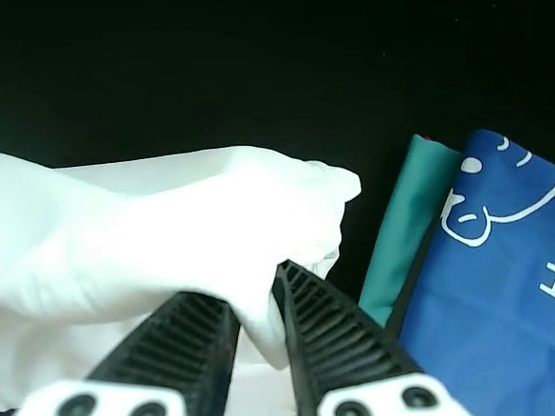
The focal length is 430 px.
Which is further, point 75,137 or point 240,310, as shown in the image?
point 75,137

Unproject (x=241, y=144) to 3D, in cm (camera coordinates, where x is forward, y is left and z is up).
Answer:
(28.9, 2.4, 4.3)

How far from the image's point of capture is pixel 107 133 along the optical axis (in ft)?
0.910

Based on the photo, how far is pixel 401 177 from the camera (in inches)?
11.12

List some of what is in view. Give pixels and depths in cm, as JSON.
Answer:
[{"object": "teal shirt", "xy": [407, 230], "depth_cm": 27.1}]

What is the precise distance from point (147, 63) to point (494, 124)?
0.248 meters

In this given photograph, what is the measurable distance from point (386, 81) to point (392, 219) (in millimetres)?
102

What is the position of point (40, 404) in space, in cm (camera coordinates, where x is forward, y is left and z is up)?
(7.4, 4.0, -3.3)

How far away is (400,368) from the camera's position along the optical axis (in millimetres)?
88

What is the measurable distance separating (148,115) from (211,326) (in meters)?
0.210

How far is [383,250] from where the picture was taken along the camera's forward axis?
272mm

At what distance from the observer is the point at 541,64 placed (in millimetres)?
321

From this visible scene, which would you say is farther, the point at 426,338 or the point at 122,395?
the point at 426,338

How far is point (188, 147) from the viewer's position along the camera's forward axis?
0.931 feet

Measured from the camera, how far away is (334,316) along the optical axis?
0.339 feet

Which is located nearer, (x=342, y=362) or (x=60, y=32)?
(x=342, y=362)

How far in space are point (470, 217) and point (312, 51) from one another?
0.501 ft

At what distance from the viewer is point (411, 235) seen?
0.270 meters
